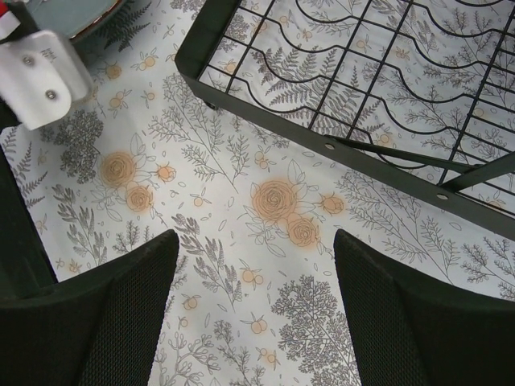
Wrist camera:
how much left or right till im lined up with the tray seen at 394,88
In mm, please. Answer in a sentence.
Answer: The side-to-side move that centers the gripper on the tray seen at 394,88 is 138mm to the right.
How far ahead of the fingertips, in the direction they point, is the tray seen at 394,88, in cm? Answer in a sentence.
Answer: The forward offset of the tray seen at 394,88 from the gripper's fingertips along the tool axis is 20.6cm.
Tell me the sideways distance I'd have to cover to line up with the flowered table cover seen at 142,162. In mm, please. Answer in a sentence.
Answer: For the fingers to line up with the flowered table cover seen at 142,162, the hand should shift 122mm to the left.
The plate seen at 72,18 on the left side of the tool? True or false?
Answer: true
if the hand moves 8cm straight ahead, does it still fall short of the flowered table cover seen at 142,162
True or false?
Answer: true
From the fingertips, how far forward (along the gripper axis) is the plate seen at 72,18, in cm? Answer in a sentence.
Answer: The approach depth from the fingertips to the plate seen at 72,18 is about 28.9cm.
